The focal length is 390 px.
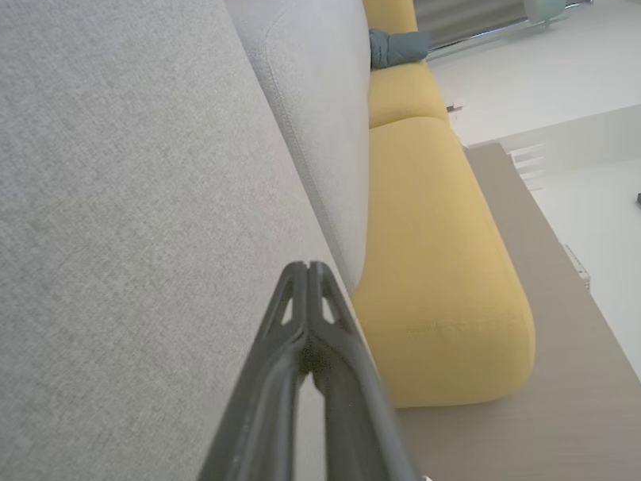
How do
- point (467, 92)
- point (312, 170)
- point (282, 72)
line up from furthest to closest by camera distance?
point (467, 92), point (312, 170), point (282, 72)

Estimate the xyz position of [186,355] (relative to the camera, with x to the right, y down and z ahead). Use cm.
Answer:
(-6.9, 5.9, 19.6)

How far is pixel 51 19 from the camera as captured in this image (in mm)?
154

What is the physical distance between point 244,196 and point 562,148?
2.078m

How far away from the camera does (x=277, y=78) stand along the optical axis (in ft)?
1.869

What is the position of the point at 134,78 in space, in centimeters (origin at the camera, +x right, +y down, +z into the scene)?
(-9.7, -8.4, 19.6)

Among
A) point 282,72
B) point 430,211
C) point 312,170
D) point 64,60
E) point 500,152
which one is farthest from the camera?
point 500,152

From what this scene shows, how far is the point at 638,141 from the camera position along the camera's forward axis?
6.093 ft

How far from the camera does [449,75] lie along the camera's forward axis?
2839 mm

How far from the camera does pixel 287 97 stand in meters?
0.587

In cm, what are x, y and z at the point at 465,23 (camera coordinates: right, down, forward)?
(125.1, -188.2, 335.7)

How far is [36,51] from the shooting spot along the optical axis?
0.145 metres

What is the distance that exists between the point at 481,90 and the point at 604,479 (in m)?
2.228

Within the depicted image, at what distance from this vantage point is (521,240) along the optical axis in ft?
4.369

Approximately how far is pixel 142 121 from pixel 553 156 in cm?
216.0

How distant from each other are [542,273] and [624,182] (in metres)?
1.011

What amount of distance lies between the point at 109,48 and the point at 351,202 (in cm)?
62.4

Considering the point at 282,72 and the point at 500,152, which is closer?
the point at 282,72

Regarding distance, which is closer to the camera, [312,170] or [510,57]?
[312,170]

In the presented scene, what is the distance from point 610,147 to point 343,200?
5.946 feet

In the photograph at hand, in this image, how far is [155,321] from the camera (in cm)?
18.0

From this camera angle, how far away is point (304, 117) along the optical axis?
24.50 inches

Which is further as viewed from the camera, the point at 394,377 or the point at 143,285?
the point at 394,377
